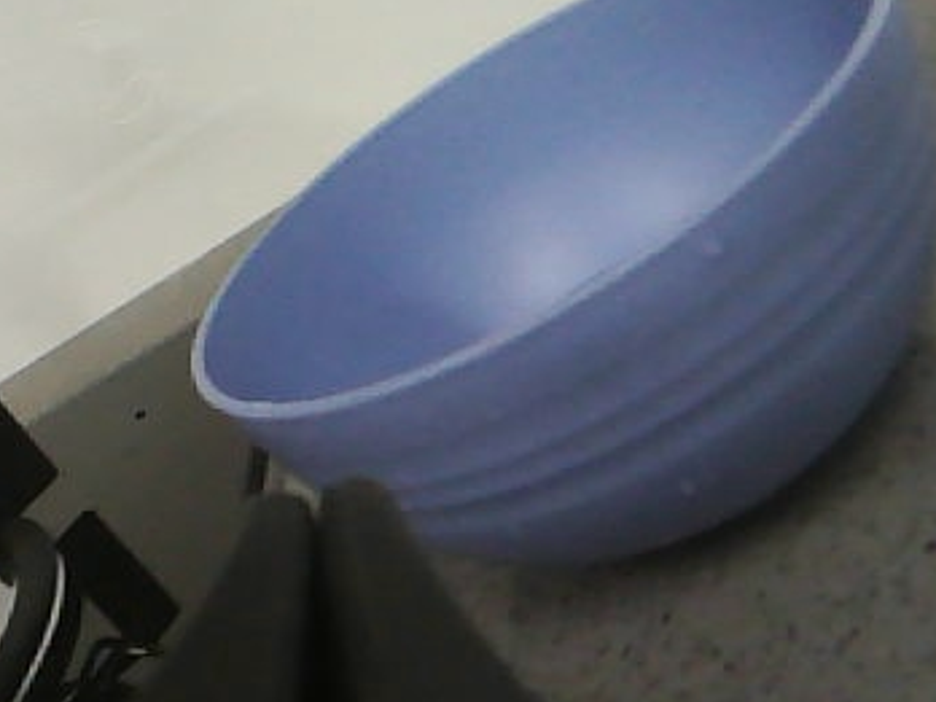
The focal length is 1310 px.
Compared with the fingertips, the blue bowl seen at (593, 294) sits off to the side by 3.8 centimetres right.
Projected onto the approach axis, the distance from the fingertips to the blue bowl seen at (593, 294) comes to 6.9 centimetres.
